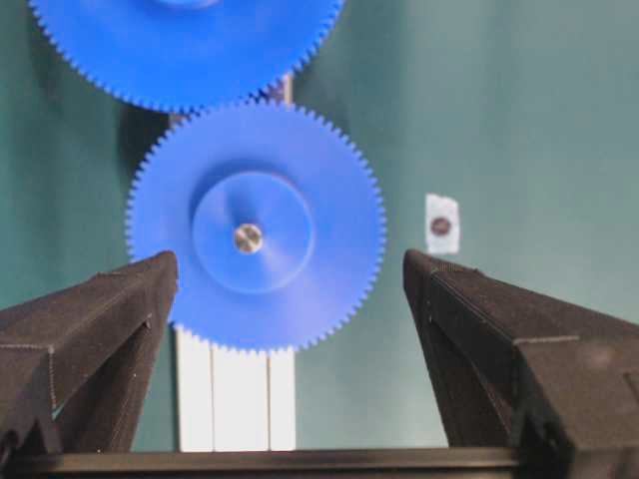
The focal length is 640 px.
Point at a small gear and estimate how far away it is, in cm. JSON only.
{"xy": [256, 229], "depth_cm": 25.7}
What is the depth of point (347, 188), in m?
0.278
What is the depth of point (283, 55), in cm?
28.7
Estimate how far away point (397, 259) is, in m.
0.334
